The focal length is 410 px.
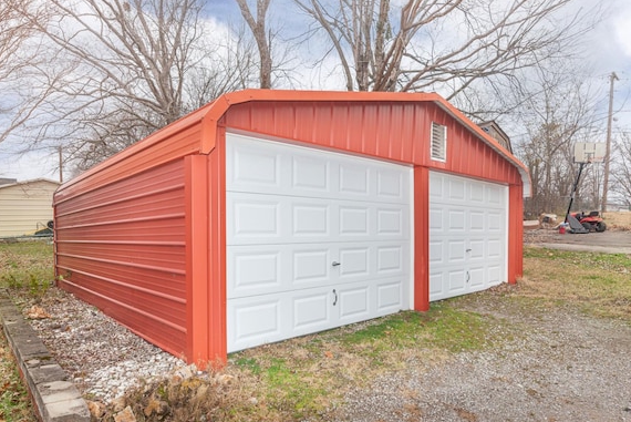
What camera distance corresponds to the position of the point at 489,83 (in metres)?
11.5

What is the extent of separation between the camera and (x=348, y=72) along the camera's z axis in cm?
1303

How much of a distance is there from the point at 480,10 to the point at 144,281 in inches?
421

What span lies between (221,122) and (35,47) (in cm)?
545

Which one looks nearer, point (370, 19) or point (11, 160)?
point (11, 160)

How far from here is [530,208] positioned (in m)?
21.4

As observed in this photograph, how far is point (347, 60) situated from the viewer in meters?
13.1

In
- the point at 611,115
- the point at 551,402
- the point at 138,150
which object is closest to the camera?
the point at 551,402

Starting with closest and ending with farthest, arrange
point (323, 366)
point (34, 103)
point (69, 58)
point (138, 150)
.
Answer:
point (323, 366), point (138, 150), point (34, 103), point (69, 58)

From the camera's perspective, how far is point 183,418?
107 inches

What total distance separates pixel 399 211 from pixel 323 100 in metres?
2.07

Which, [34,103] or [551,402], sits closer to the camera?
[551,402]

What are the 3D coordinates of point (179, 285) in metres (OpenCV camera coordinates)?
(-1.30, 0.71, 3.89)

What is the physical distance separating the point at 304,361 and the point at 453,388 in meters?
1.35

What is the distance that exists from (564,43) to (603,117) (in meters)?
14.5

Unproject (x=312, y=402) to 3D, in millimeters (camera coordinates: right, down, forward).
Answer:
(-23, 1484, 3144)

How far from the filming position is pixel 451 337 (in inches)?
191

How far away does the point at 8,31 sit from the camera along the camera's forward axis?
566 cm

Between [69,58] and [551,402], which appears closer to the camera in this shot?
[551,402]

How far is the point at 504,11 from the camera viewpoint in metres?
10.7

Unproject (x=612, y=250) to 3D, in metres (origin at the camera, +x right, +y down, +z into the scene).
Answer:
(8.10, 1.09, 11.19)

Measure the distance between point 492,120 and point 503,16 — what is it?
2.76 m

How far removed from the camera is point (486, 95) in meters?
12.0
